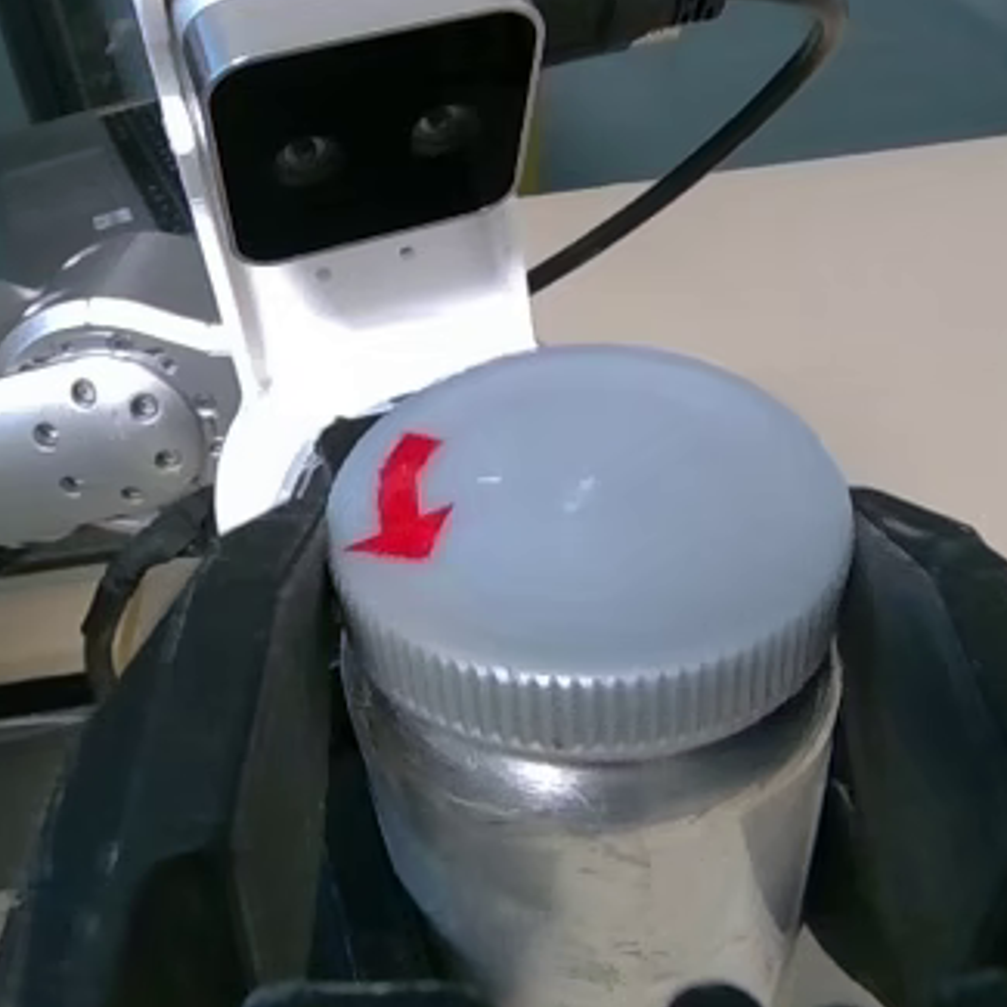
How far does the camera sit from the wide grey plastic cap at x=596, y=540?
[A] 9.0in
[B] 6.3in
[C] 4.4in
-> [C] 4.4in
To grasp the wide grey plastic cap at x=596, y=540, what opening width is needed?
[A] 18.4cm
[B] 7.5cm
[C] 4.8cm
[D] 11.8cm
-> [C] 4.8cm
